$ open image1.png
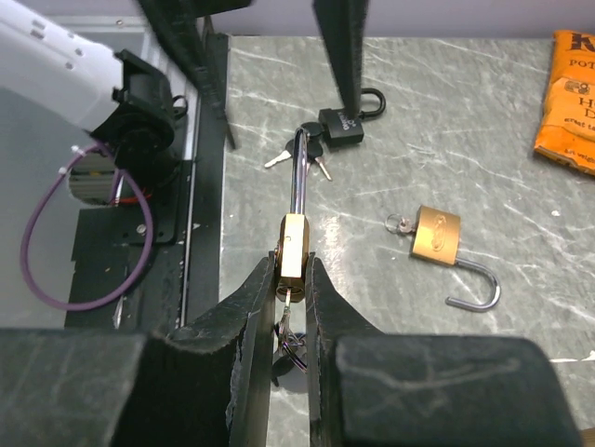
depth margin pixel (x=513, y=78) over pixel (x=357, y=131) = 0.09 metres
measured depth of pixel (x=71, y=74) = 0.29 metres
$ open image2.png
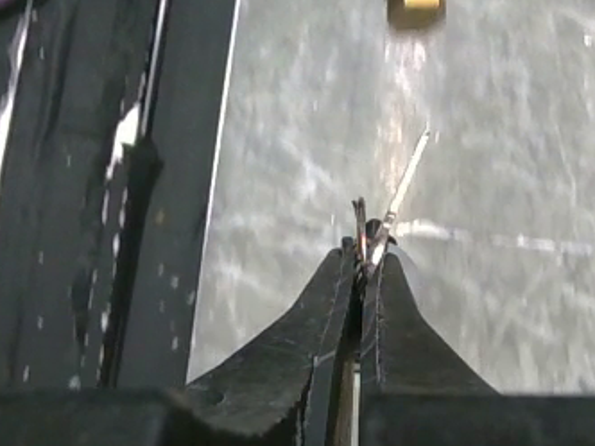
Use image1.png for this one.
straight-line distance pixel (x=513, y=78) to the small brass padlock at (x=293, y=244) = 0.60 metres
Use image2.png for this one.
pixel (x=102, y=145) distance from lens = 0.37 metres
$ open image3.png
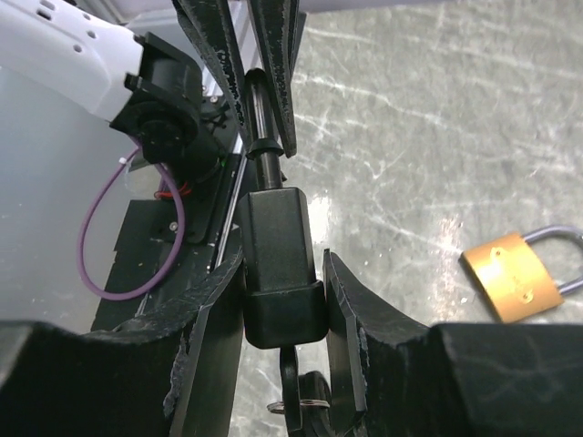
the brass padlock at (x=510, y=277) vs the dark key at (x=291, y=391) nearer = the dark key
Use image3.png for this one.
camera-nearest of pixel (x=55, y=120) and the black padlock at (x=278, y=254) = the black padlock at (x=278, y=254)
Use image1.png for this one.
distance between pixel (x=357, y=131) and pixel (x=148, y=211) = 0.28 metres
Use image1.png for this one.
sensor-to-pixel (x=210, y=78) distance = 0.17 metres
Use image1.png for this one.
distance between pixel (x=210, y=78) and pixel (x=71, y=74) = 0.20 metres
